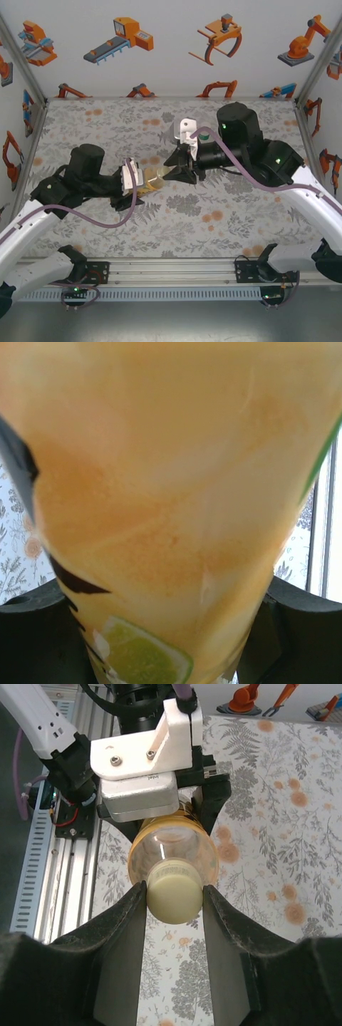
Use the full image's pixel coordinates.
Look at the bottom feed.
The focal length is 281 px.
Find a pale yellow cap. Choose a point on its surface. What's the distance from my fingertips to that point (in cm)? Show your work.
Where the fingertips would meet: pixel (175, 890), depth ≈ 14.9 cm
Pale yellow cap: pixel (175, 898), depth ≈ 14.3 cm
Ahead = object depth − fingertip depth = 14.3 − 14.9 = -0.6 cm
Right of the fingertips ≈ 0.0 cm
Down from the fingertips ≈ 0.4 cm
Distance = √(ahead² + right² + down²) = √((-0.6)² + 0.0² + 0.4²) = 0.7 cm
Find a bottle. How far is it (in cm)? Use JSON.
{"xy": [163, 844], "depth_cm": 17.5}
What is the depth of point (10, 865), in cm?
51.3
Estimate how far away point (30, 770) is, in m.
0.59
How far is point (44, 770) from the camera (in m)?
0.59
